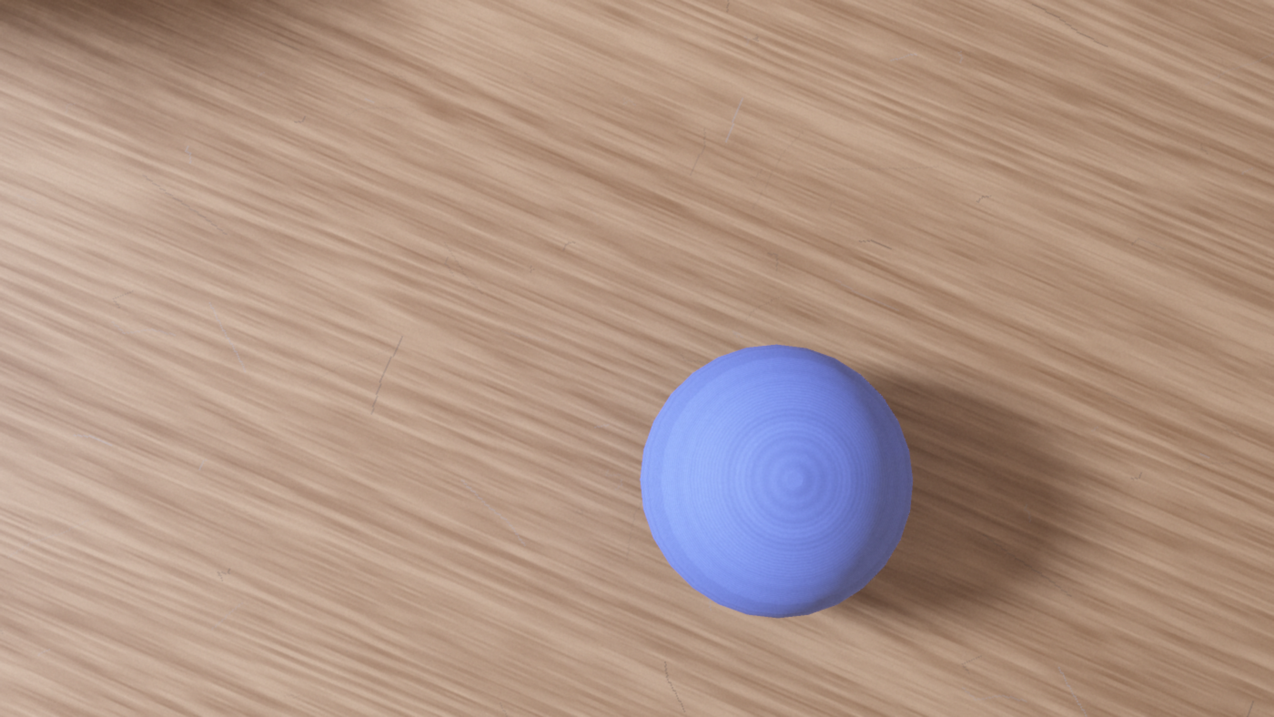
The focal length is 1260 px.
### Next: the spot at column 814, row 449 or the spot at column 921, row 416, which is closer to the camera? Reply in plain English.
Between the spot at column 814, row 449 and the spot at column 921, row 416, the one that comes first in depth is the spot at column 814, row 449.

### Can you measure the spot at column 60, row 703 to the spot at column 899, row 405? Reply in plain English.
distance from the spot at column 60, row 703 to the spot at column 899, row 405 is roughly 0.177 m

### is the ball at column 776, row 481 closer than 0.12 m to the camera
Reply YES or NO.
NO

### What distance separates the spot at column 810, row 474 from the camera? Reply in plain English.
The camera sees the spot at column 810, row 474 at a depth of 0.207 m.

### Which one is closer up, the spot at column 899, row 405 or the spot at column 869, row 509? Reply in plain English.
Comparing the spot at column 899, row 405 and the spot at column 869, row 509, the smaller distance from the camera belongs to the spot at column 869, row 509.

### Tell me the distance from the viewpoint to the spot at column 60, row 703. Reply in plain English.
The distance from the camera to the spot at column 60, row 703 is 0.248 m.

